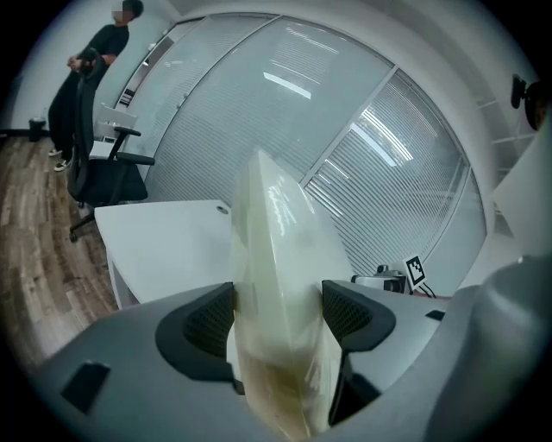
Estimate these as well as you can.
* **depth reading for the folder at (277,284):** 70 millimeters.
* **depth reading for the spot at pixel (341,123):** 580 millimeters.
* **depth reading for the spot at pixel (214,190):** 744 millimeters.
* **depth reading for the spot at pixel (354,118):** 559 millimeters.
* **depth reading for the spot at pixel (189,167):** 736 millimeters.
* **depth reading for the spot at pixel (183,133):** 694 millimeters.
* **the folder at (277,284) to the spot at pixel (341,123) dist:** 843 millimeters.
